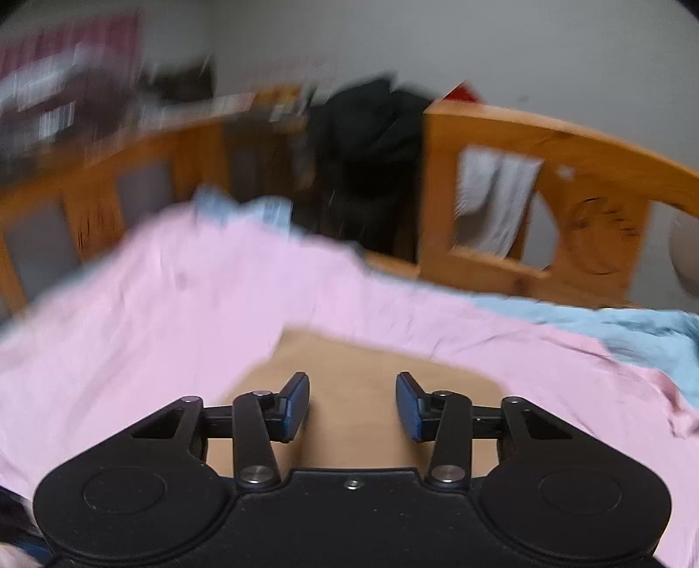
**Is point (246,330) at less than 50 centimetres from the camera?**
yep

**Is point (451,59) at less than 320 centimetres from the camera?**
yep

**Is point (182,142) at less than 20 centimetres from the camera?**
nope

